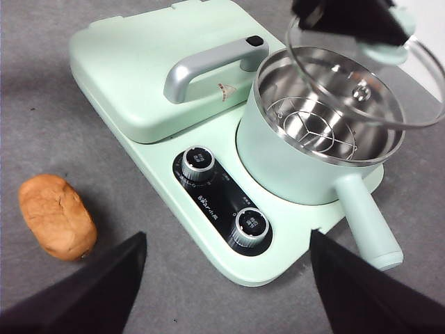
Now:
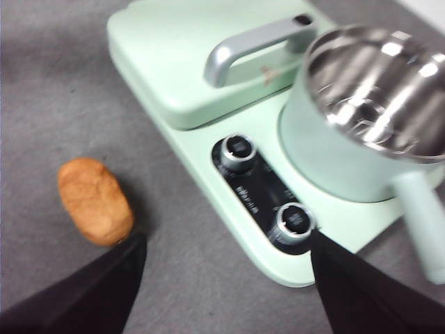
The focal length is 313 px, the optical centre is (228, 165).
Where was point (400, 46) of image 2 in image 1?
[339, 64]
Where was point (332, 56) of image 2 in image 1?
[279, 74]
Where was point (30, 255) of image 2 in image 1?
out of view
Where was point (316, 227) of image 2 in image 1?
[270, 230]
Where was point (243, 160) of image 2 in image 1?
[203, 170]
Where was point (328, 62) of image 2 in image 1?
[277, 79]
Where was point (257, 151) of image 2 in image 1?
[216, 161]
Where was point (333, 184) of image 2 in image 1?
[286, 189]
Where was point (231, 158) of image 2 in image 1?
[192, 169]
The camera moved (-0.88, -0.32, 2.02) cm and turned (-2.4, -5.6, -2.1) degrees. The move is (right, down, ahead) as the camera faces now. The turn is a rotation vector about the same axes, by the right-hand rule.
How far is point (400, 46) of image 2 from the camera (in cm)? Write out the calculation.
Same point in image 1: (339, 64)
Lens distortion: small
With the camera's turn undone = (339, 64) rotated by (2.4, 5.6, 2.1) degrees = (381, 50)
Shift in x = 381 - 400 = -19 px
Pixels from centre = 381 - 228 = 153 px
Depth = (focal length · move right - pixels from centre · move ahead) / shift = (313 · (-0.88) - 153 · 2.02) / (-19) = (-275.44 - 309.06) / (-19) = -584.5 / (-19) = 30.8 cm
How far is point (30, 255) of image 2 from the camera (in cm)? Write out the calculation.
Same point in image 1: out of view, so can't triangulate
Depth by eye ≈ 29.7 cm
